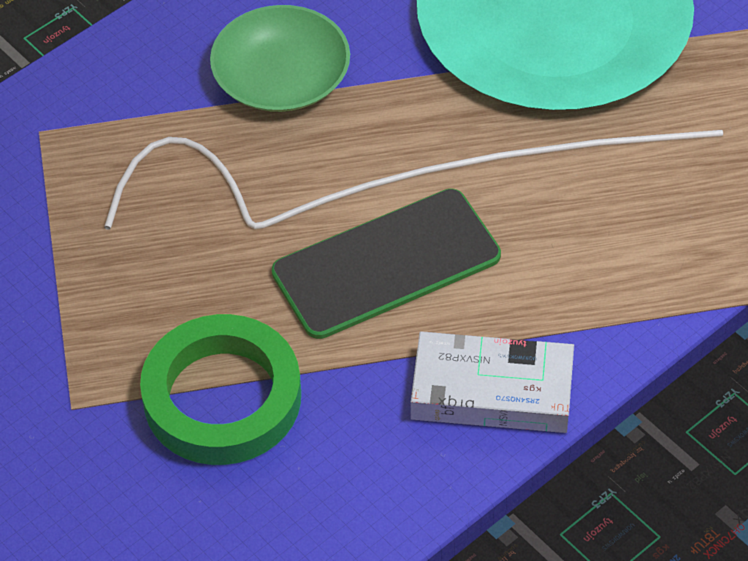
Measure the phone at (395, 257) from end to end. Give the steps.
Real size: about 16.0 cm
Edges: (289, 303), (481, 221)
Apparent size = sqrt((481 - 289)^2 + (303 - 221)^2) = 209 px
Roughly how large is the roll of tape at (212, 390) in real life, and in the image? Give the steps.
Real size: about 11.2 cm
Edges: (142, 401), (300, 377)
Apparent size = sqrt((300 - 142)^2 + (401 - 377)^2) = 160 px
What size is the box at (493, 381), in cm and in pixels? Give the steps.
Real size: about 10.9 cm
Edges: (414, 375), (569, 388)
Apparent size = sqrt((569 - 414)^2 + (388 - 375)^2) = 156 px
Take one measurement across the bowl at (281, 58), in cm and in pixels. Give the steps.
Real size: about 10.9 cm
Edges: (210, 58), (349, 58)
Apparent size = 349 - 210 = 139 px
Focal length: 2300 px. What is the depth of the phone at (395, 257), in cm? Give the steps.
Distance = focal length * real size / apparent size = 2300 * 16.0 / 209 = 176.1 cm
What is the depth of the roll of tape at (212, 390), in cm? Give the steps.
Distance = focal length * real size / apparent size = 2300 * 11.2 / 160 = 161.0 cm
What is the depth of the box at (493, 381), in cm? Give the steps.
Distance = focal length * real size / apparent size = 2300 * 10.9 / 156 = 160.7 cm
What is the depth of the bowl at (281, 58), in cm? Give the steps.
Distance = focal length * real size / apparent size = 2300 * 10.9 / 139 = 180.4 cm
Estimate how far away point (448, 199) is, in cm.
174.0
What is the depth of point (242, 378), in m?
1.66
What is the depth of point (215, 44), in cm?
181.7
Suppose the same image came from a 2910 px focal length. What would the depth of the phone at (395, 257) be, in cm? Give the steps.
Distance = focal length * real size / apparent size = 2910 * 16.0 / 209 = 222.8 cm
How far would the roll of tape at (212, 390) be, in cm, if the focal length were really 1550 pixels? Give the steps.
Distance = focal length * real size / apparent size = 1550 * 11.2 / 160 = 108.5 cm
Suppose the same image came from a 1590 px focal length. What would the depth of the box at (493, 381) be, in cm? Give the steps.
Distance = focal length * real size / apparent size = 1590 * 10.9 / 156 = 111.1 cm
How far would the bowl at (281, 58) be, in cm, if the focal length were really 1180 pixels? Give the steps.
Distance = focal length * real size / apparent size = 1180 * 10.9 / 139 = 92.5 cm
